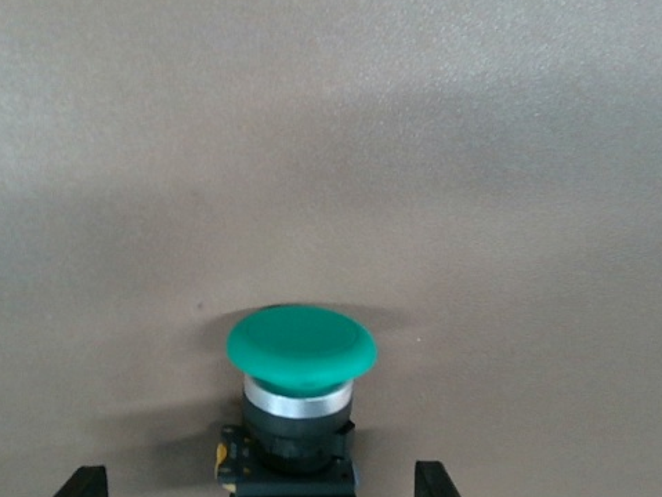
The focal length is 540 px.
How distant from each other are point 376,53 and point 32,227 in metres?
0.100

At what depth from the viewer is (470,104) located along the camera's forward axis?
148 mm

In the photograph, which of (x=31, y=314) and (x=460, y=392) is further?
(x=460, y=392)

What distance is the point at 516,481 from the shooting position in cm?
17.7

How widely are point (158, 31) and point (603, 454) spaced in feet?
0.615

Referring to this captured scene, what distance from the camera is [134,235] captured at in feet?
0.461

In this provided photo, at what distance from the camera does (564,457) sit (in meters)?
0.178

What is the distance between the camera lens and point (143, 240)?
14.1 centimetres

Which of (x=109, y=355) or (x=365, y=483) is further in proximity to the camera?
(x=365, y=483)

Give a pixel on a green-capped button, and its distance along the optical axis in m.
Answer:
(300, 352), 0.130 m

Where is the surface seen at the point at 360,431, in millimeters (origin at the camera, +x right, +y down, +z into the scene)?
(9, 57, 163)

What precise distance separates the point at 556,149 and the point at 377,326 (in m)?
0.070

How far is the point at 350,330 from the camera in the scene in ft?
0.460

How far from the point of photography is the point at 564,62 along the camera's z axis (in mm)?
150

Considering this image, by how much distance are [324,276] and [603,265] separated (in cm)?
8.5

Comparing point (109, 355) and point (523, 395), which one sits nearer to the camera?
point (109, 355)

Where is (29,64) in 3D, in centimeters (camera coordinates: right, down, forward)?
(-7.4, -4.5, 12.8)

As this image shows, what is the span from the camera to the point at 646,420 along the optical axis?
180mm
